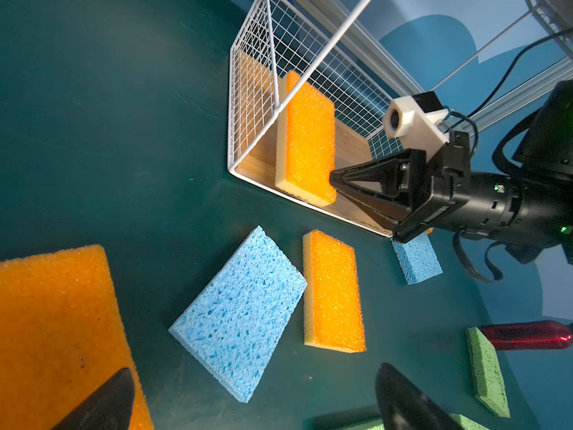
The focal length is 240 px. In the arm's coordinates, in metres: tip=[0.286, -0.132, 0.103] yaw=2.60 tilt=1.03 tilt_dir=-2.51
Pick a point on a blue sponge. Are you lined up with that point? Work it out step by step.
Blue sponge: at (229, 327)
Spot straight below the gripper: (175, 374)
Error right in the picture ≈ 0.032 m
Error up in the picture ≈ 0.029 m
Picture right, in the arm's axes = (cos(yaw), sin(yaw)) = (cos(2.60), sin(2.60)) = (-0.857, 0.516)
Picture up, in the arm's axes = (-sin(yaw), cos(yaw)) = (-0.516, -0.857)
Move = error right × picture right + error up × picture up = 0.032 × (-0.857, 0.516) + 0.029 × (-0.516, -0.857) = (-0.042, -0.008) m
Target = tip + move = (0.286, -0.132) + (-0.042, -0.008) = (0.244, -0.140) m
Distance to move = √((-0.042)² + (-0.008)²) = 0.043 m
Lined up (within 0.02 m)? 0.043 ≥ 0.02, so no
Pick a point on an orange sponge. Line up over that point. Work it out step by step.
Orange sponge: at (29, 318)
Spot straight below the gripper: (175, 374)
Error right in the picture ≈ -0.084 m
Error up in the picture ≈ 0.025 m
Picture right, in the arm's axes = (cos(yaw), sin(yaw)) = (cos(2.60), sin(2.60)) = (-0.857, 0.516)
Picture up, in the arm's axes = (-sin(yaw), cos(yaw)) = (-0.516, -0.857)
Move = error right × picture right + error up × picture up = -0.084 × (-0.857, 0.516) + 0.025 × (-0.516, -0.857) = (0.059, -0.065) m
Target = tip + move = (0.286, -0.132) + (0.059, -0.065) = (0.345, -0.197) m
Distance to move = √(0.059² + (-0.065)²) = 0.088 m
Lined up before the move (within 0.02 m)? 0.088 ≥ 0.02, so no
